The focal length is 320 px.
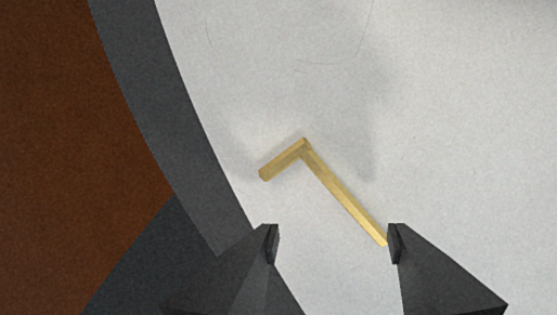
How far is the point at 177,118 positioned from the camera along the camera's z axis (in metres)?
0.125

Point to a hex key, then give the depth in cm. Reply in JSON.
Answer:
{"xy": [328, 180], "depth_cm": 11.7}

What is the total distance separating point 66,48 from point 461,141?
0.583 m

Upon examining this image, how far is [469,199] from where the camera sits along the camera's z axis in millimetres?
117

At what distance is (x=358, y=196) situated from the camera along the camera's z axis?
0.124 m

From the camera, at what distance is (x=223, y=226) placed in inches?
5.60

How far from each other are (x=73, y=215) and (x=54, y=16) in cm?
33.1

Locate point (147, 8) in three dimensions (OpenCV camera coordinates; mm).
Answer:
(-54, -56, 109)

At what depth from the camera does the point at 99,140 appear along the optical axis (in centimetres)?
48.2

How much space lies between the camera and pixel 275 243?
0.345ft

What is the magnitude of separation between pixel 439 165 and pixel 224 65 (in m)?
0.091

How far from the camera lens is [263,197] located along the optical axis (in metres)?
0.131

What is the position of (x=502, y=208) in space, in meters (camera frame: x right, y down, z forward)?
(0.099, 0.025, 0.117)

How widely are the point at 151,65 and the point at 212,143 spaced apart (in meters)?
0.041

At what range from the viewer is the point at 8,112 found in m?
0.320

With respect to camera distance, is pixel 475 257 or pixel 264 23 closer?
pixel 264 23
